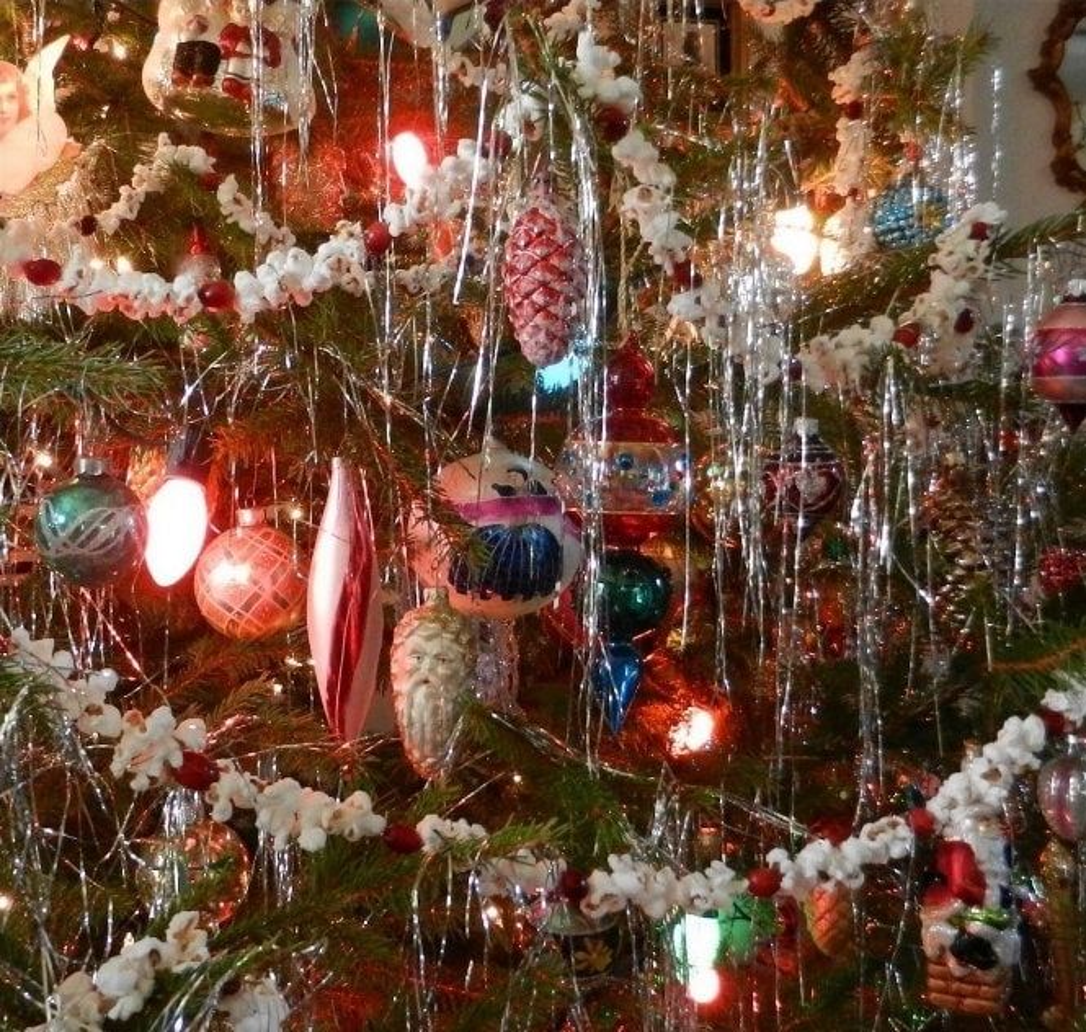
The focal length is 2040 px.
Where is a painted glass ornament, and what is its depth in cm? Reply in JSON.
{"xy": [345, 603], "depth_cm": 86.5}
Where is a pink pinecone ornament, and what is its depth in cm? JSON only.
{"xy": [544, 280], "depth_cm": 81.8}
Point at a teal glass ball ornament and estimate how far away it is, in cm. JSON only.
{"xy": [90, 526], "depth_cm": 83.0}
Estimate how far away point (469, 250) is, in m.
0.944
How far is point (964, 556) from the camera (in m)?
1.065
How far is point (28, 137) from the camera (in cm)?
94.0
